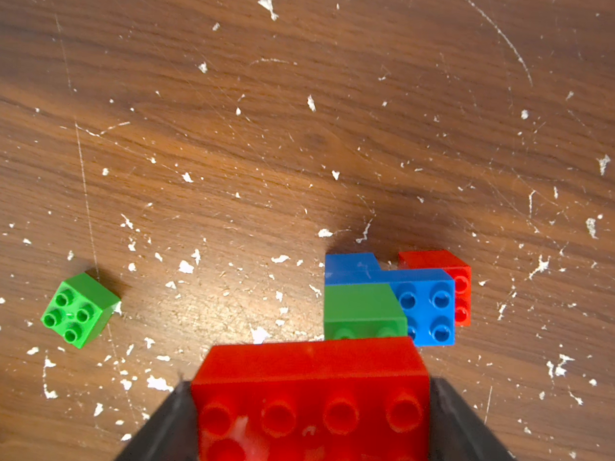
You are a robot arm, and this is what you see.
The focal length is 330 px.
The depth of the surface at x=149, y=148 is 21 centimeters.
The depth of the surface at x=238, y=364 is 9 centimeters.
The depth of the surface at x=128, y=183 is 22 centimeters.
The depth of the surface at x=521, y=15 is 19 centimeters.
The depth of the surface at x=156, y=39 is 20 centimeters.
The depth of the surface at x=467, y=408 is 8 centimeters.
